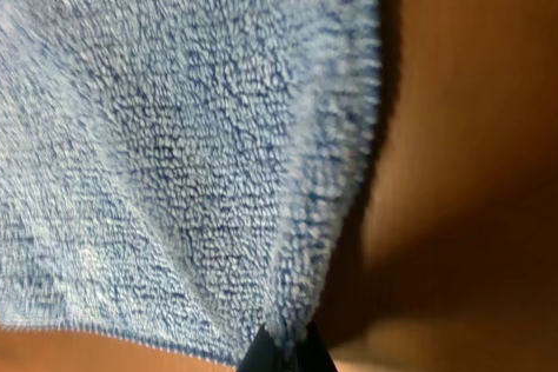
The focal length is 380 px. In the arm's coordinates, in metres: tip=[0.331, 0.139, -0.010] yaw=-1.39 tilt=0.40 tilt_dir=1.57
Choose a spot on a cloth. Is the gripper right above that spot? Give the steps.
Cloth: pixel (141, 128)
Going straight down, the gripper lands at: (291, 336)
Gap right in the image ≈ -0.040 m
Gap up in the image ≈ 0.051 m
Image right, in the arm's axes = (cos(yaw), sin(yaw)) = (cos(-1.39), sin(-1.39)) = (0.180, -0.984)
Image up, in the arm's axes = (-sin(yaw), cos(yaw)) = (0.984, 0.180)
Move = gap right × image right + gap up × image up = -0.040 × (0.180, -0.984) + 0.051 × (0.984, 0.180) = (0.043, 0.049) m
Target = tip + move = (0.331, 0.139) + (0.043, 0.049) = (0.374, 0.188) m
Distance to move = √(0.043² + 0.049²) = 0.065 m
Lined up (within 0.02 m)? 0.065 ≥ 0.02, so no
